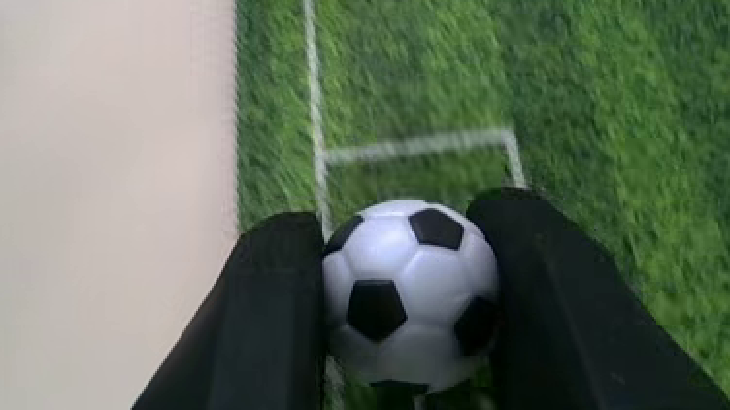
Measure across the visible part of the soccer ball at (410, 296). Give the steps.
Actual span ≈ 2.0 cm
Edges: (410, 201), (410, 383)
Span in pixels = 383 − 201 = 182 px
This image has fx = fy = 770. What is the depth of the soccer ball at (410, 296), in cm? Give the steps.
Distance from the camera = focal length × actual span ÷ span in pixels = 770 × 2.0 ÷ 182 = 8.5 cm
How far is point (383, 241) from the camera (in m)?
0.08
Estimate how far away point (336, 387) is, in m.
0.10
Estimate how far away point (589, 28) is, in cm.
13.0
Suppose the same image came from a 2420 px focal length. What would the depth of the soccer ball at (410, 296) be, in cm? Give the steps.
Distance from the camera = focal length × actual span ÷ span in pixels = 2420 × 2.0 ÷ 182 = 26.6 cm
